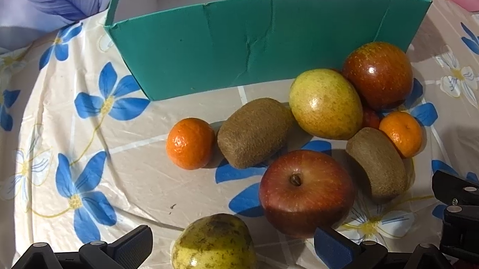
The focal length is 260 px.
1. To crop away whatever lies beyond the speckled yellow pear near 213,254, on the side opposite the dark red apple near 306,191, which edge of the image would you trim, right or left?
left
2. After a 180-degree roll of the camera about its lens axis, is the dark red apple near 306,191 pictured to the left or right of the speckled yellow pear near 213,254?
left
